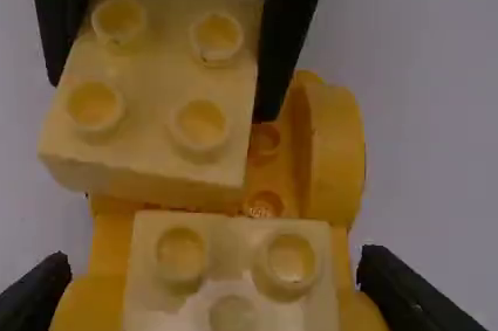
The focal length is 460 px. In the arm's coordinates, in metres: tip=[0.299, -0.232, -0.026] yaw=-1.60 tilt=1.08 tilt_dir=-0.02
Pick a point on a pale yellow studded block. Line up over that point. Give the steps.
Pale yellow studded block: at (231, 319)
Where the gripper would land: (217, 275)
Error right in the picture ≈ 0.002 m
Error up in the picture ≈ -0.013 m
Picture right, in the arm's axes = (cos(yaw), sin(yaw)) = (cos(-1.60), sin(-1.60)) = (-0.029, -1.000)
Picture up, in the arm's axes = (-sin(yaw), cos(yaw)) = (1.000, -0.029)
Move = error right * picture right + error up * picture up = 0.002 * (-0.029, -1.000) + (-0.013) * (1.000, -0.029) = (-0.013, -0.002) m
Goal = tip + move = (0.299, -0.232) + (-0.013, -0.002) = (0.286, -0.234) m
Length of the move = sqrt((-0.013)^2 + (-0.002)^2) = 0.013 m
Lined up already (within 0.02 m)? 0.013 < 0.02, so yes
